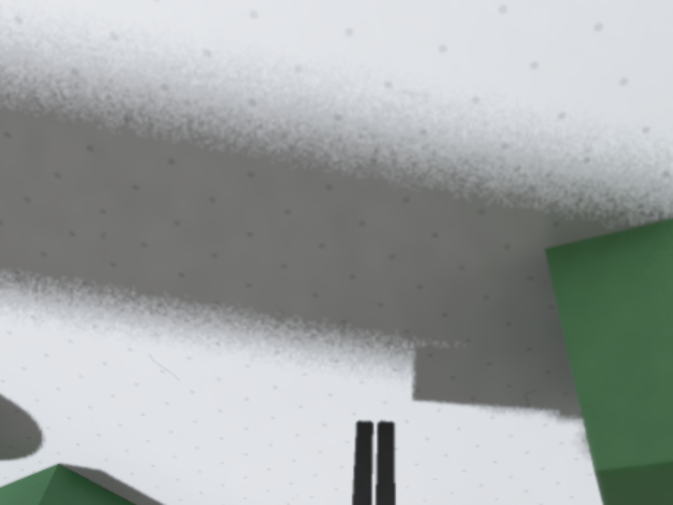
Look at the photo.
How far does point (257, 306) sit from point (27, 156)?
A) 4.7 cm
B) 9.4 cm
A)
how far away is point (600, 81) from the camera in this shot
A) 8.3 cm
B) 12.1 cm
A)
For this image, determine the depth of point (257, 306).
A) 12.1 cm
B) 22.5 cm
A)
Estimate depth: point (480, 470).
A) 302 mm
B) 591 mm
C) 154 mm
C)
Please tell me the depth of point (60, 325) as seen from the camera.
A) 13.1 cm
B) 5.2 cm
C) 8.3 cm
A)
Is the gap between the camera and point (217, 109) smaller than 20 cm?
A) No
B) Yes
B)
